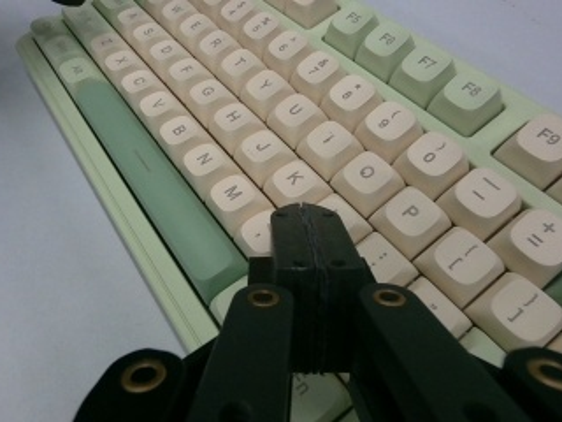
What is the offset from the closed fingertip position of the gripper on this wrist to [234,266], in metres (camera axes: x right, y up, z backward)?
(-0.019, -0.010, -0.003)

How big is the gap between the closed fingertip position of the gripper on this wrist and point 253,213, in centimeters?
1.8

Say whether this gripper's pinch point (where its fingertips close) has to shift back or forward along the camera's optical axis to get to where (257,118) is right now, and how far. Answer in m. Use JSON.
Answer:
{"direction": "forward", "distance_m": 0.032}

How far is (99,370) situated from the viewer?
130 millimetres

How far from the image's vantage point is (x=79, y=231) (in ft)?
0.526

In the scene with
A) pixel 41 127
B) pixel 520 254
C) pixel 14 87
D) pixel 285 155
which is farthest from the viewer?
pixel 14 87

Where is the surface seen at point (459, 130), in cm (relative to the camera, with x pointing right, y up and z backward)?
(6.1, 2.7, -13.2)

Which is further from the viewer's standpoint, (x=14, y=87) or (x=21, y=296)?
(x=14, y=87)

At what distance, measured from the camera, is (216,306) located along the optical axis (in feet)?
0.358

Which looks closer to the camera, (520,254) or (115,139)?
(520,254)

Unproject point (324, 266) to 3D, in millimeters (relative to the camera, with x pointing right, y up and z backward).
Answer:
(8, -11, -74)

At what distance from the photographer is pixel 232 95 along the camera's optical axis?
153 mm

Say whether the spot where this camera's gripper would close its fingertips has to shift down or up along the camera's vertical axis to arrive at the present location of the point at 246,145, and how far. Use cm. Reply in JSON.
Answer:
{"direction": "up", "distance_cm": 3.0}

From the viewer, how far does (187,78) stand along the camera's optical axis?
159 millimetres

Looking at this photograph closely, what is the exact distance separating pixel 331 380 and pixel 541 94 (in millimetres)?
163

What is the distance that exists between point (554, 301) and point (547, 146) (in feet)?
0.153

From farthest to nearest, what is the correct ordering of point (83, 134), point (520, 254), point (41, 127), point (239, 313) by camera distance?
point (41, 127), point (83, 134), point (520, 254), point (239, 313)

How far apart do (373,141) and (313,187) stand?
0.027 meters

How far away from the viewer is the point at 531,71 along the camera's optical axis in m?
0.183

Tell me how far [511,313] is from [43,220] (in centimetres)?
17.9

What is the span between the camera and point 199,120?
0.153 meters

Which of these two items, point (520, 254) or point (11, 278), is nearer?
point (520, 254)

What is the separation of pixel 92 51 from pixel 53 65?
2.0 centimetres

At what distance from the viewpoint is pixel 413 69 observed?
0.453ft

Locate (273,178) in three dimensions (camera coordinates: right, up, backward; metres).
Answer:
(-0.003, 0.011, -0.128)

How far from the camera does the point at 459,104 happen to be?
128mm

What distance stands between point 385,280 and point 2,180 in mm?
183
